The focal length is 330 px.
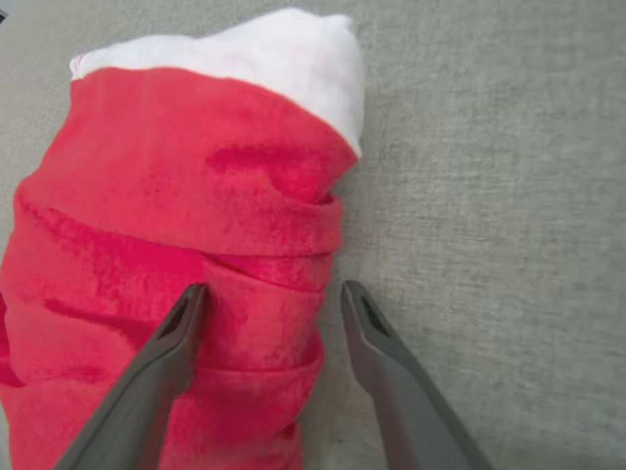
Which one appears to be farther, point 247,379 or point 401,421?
point 247,379

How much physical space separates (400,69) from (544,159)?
5.5 centimetres

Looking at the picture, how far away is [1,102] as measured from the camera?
26.6 centimetres

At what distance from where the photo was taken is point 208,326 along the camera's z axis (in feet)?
0.316

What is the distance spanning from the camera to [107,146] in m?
0.096

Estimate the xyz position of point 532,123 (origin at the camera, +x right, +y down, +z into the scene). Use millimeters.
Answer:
(62, -32, 102)

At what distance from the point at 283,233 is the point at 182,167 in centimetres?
3.2

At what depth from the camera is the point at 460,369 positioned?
0.094m

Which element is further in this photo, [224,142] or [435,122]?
[435,122]

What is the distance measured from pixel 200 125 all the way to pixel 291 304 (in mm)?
52

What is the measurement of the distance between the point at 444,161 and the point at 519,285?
4.1 cm

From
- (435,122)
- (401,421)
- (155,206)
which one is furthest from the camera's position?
(435,122)

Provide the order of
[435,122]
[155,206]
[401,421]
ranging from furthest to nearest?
1. [435,122]
2. [155,206]
3. [401,421]

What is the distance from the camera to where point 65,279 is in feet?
0.327

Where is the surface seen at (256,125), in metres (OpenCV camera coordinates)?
(-0.014, -0.027, 0.080)

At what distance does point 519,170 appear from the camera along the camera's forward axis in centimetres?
10.0

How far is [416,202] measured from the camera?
10.8 centimetres

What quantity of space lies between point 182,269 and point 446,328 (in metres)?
0.078

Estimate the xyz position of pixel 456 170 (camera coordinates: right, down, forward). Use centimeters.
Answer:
(4.3, -1.9, 10.6)

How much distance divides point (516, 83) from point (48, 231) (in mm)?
155

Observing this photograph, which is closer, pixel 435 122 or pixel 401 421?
pixel 401 421

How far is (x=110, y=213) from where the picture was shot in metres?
0.091

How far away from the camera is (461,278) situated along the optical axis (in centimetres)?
9.8
